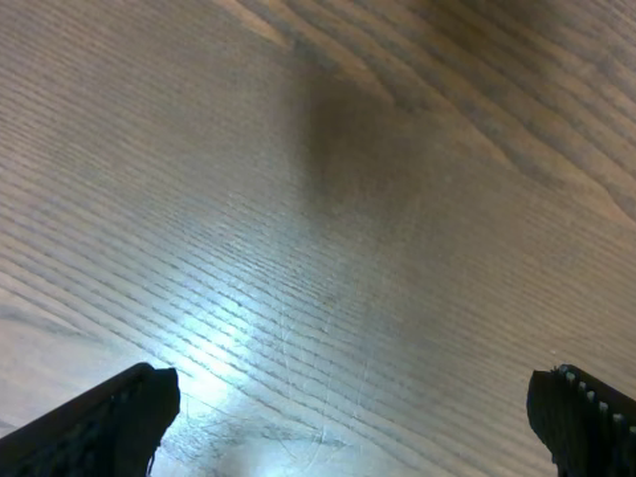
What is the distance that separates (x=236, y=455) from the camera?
0.244 meters

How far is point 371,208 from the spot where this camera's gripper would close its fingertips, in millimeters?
144

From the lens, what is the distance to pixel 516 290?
0.233 meters

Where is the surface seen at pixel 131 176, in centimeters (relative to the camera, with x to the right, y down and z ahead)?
(-9.4, -3.1, 22.7)

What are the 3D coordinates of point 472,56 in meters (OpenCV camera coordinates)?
(0.081, -0.096, 0.219)

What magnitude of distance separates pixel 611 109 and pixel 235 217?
0.213 meters

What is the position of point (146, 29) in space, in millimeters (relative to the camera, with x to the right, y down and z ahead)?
(-84, -103, 219)

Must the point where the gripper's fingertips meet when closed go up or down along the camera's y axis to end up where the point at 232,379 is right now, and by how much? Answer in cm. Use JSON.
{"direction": "down", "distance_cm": 4.3}

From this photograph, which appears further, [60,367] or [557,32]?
[60,367]

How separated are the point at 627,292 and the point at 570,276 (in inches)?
1.47

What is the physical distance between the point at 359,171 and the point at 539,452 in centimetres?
19.8

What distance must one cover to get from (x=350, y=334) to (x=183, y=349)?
0.295 ft

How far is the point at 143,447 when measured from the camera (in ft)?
0.299

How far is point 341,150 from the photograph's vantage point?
8.86 inches

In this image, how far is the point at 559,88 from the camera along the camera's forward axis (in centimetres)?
22.0

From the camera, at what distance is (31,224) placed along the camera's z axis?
0.230 m

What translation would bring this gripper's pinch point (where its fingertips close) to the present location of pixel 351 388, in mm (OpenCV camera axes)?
(11, 50, 145)

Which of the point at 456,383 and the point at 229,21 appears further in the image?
the point at 456,383

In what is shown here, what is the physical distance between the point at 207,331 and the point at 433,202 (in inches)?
5.52

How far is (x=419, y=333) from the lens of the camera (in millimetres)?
236

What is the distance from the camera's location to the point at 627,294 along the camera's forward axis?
0.233 m

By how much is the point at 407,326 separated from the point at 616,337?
0.126 metres

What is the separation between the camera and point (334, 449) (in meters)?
0.244

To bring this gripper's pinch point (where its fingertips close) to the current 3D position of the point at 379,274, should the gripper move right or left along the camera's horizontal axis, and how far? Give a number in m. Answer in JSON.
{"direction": "right", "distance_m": 0.026}

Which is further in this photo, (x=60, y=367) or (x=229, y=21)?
(x=60, y=367)
